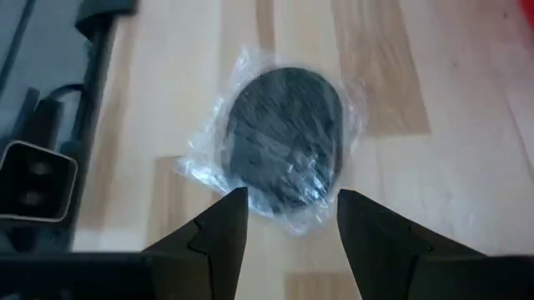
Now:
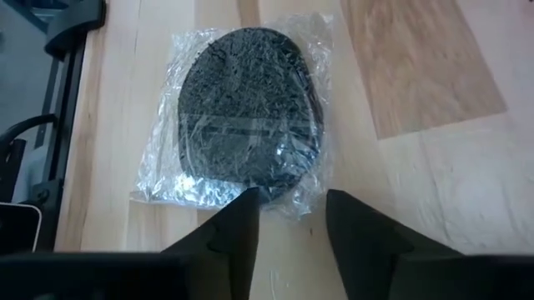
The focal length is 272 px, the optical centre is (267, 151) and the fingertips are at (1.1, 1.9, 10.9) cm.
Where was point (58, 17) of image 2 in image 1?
[90, 0]
